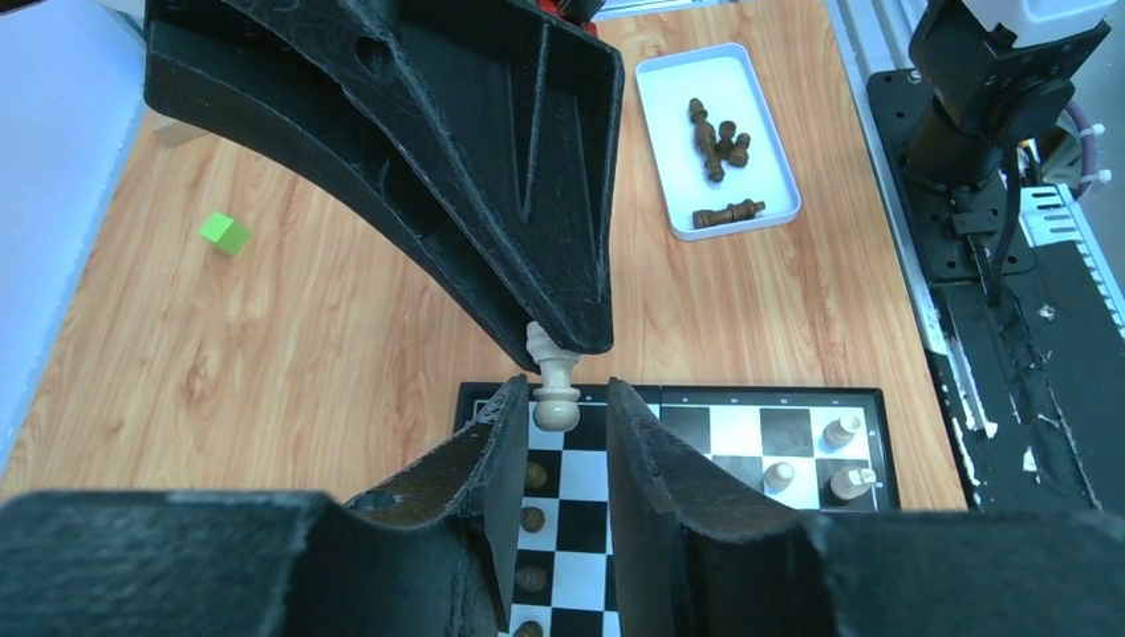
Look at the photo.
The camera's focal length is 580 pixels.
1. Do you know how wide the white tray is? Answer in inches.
Approx. 4.0 in.
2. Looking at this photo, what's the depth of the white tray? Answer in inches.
Approx. 20.3 in.
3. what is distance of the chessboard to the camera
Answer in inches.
Approx. 14.5 in.
